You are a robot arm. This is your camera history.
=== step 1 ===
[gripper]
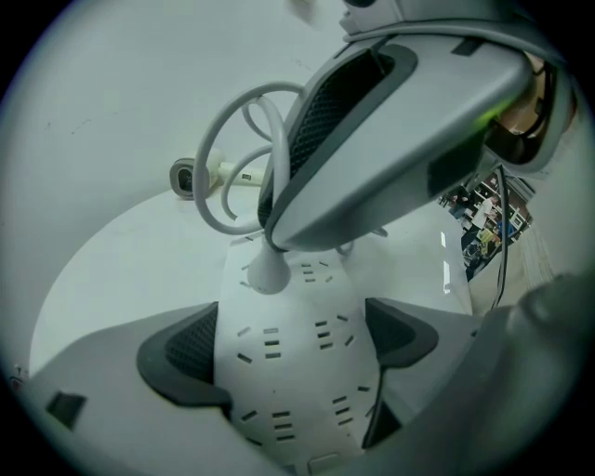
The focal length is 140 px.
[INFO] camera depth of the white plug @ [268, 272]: 9.4 cm.
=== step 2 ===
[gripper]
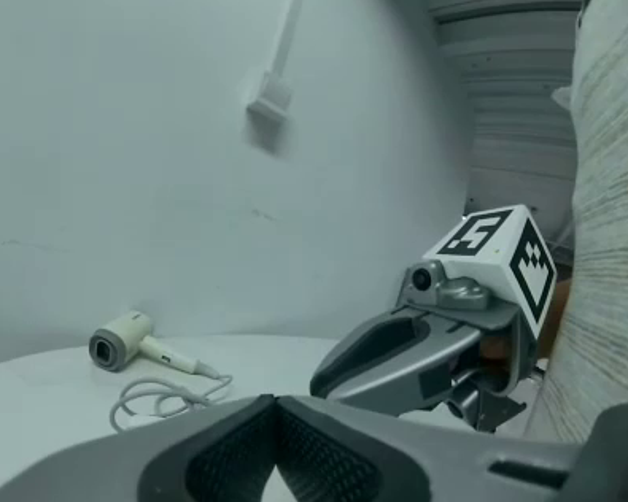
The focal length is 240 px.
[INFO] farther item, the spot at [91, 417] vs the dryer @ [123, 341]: The dryer @ [123, 341].
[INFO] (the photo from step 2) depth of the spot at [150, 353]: 33.6 cm.
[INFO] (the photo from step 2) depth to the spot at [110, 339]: 26.9 cm.
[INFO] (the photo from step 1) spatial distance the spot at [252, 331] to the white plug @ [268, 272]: 3.9 cm.
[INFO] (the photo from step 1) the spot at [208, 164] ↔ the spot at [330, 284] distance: 25.3 cm.
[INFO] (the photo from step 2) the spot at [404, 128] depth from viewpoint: 100.5 cm.
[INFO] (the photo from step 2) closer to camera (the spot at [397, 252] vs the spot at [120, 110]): The spot at [120, 110].
